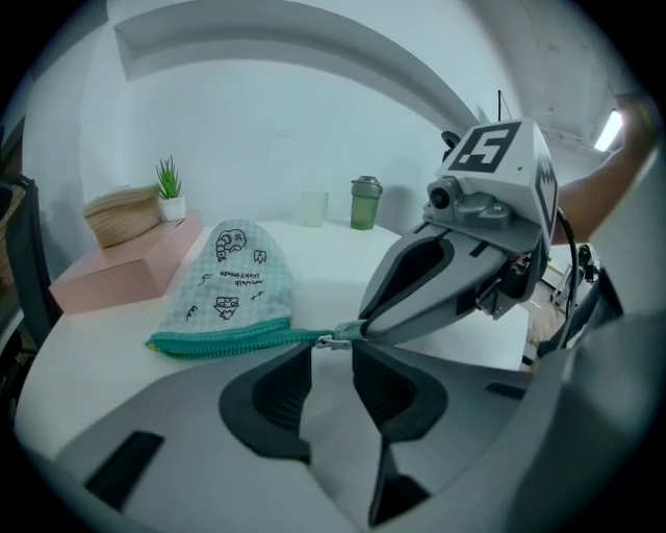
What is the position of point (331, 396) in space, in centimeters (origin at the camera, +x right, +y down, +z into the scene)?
(0.0, 9.4, 9.4)

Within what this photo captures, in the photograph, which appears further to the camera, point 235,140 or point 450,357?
point 235,140

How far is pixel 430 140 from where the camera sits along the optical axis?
25.49 inches

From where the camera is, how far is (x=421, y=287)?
0.092 metres

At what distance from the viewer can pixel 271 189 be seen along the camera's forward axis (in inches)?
19.50

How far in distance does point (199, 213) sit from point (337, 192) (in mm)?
492

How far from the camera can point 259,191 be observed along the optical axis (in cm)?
48.1

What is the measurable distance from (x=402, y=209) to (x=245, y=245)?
2.730 ft

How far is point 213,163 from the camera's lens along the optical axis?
37.5 cm

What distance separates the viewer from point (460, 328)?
0.515 ft

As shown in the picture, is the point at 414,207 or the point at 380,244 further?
the point at 414,207

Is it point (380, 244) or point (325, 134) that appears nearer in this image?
point (380, 244)

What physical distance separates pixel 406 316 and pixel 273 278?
0.513ft

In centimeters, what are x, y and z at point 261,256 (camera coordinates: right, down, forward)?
(-9.0, -1.1, 19.2)

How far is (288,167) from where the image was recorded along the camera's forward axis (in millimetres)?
483

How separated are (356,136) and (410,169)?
355mm

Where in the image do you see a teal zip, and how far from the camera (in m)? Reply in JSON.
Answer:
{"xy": [224, 337], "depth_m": 0.102}

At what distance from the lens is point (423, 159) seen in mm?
691
